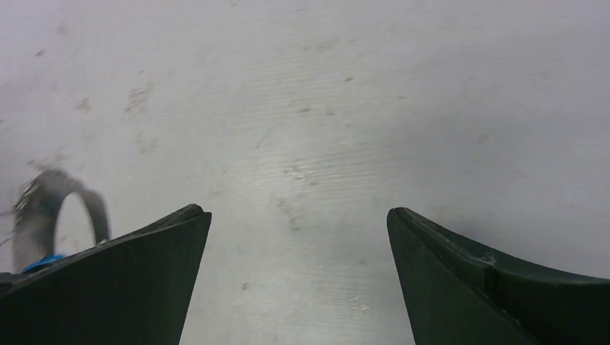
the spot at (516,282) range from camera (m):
0.061
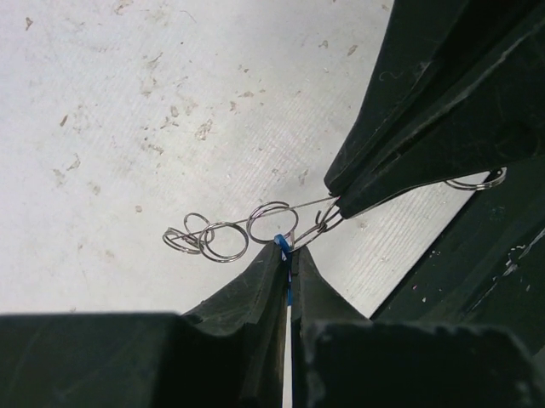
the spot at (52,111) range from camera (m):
0.368
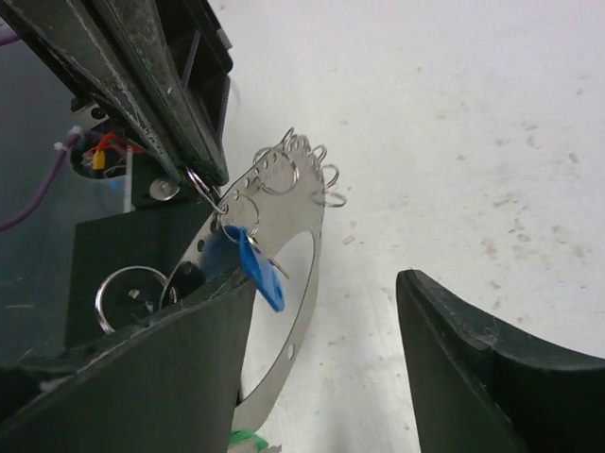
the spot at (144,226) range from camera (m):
0.394
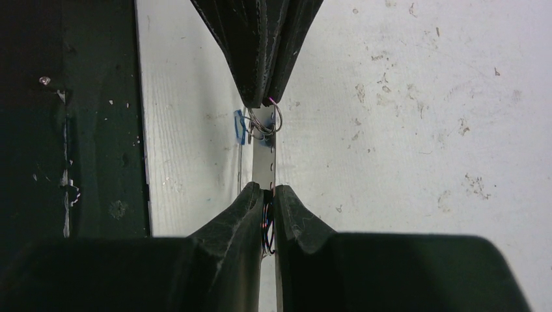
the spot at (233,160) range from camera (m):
0.274
